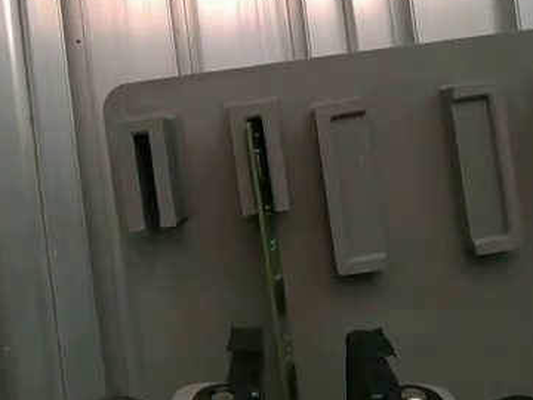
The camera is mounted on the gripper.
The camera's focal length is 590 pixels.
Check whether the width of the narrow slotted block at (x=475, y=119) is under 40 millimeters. yep
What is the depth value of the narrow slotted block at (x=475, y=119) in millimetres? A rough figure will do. about 201 millimeters
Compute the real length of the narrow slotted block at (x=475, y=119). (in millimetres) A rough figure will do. about 57 millimeters
